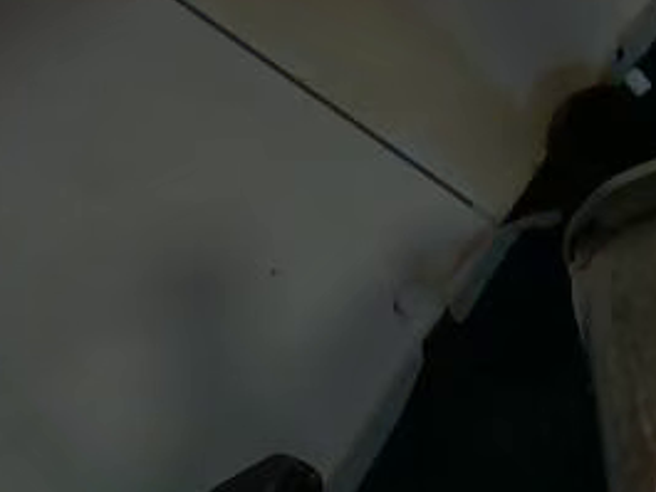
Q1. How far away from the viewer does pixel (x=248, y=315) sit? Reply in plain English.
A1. The distance between the lens and pixel (x=248, y=315) is 70.0cm.

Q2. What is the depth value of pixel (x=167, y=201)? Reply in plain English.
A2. From the viewpoint of this photo, pixel (x=167, y=201) is 70.7cm away.

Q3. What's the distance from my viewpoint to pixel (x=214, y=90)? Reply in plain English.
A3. The distance from the camera to pixel (x=214, y=90) is 69.2cm.

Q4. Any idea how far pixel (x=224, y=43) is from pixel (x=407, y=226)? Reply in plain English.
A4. The distance of pixel (x=224, y=43) from pixel (x=407, y=226) is about 16.7cm.

